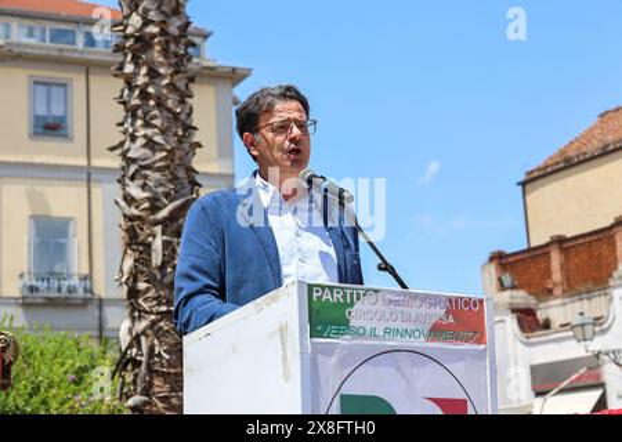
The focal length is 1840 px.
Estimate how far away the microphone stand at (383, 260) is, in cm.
523.9
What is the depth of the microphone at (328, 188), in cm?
541.8
